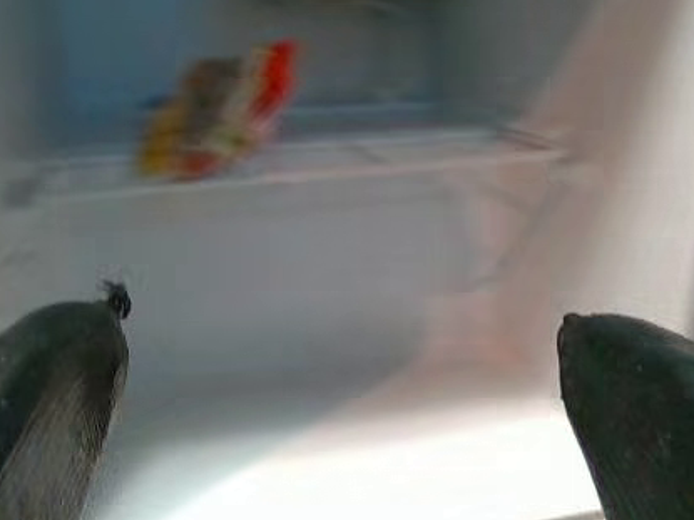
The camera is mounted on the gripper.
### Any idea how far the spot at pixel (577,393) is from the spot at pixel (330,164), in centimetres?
I'd say 34.0 cm.

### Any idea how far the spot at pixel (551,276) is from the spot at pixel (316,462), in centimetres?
I'd say 20.8 cm.

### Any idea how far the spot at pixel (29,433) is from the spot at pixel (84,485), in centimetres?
I'd say 2.3 cm.

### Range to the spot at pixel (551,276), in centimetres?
The camera is 48.8 cm from the spot at pixel (551,276).

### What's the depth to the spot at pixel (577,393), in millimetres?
Estimated at 98 mm.

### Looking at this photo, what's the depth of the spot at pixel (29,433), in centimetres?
6.4 cm.

